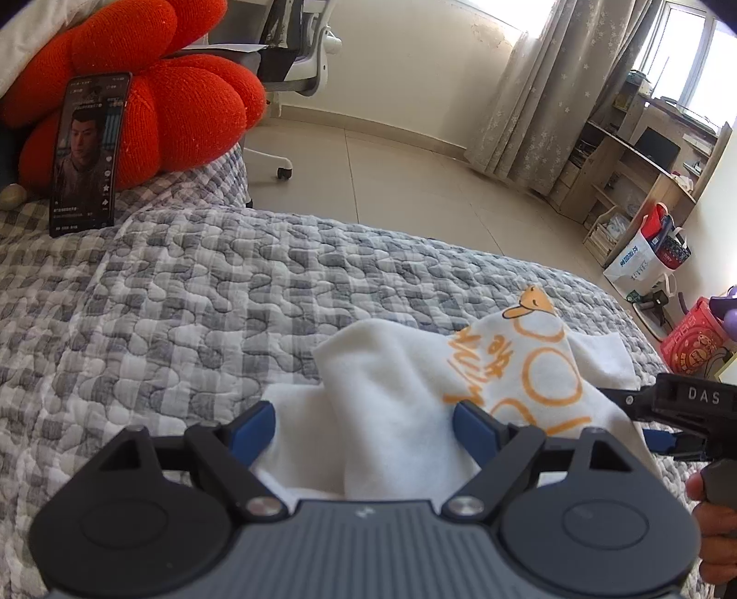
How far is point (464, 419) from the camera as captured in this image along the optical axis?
131 millimetres

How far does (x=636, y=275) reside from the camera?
1.360 metres

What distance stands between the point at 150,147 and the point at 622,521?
40.6 cm

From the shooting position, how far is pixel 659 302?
1.316 metres

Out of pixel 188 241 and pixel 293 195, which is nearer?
pixel 188 241

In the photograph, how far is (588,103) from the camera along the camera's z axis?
1.523 m

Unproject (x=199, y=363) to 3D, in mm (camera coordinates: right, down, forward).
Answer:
(-99, 24, 190)

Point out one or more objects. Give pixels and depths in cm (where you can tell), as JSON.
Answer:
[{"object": "red flower cushion", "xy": [174, 97], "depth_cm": 26.2}, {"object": "phone", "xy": [87, 152]}, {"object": "grey checked quilt", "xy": [206, 295], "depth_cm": 22.5}]

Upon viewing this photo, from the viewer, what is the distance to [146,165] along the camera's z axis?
273 mm

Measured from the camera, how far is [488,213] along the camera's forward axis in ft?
5.117

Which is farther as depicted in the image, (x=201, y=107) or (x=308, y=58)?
(x=308, y=58)

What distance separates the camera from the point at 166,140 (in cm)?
27.6

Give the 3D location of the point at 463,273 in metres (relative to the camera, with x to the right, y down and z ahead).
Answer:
(0.096, -0.049, 0.322)

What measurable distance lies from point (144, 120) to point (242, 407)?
29.5 cm

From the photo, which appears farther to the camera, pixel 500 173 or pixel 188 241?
pixel 500 173

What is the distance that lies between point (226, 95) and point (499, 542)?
434mm

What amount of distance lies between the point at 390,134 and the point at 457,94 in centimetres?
51.8

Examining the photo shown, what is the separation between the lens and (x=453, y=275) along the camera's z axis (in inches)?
12.45
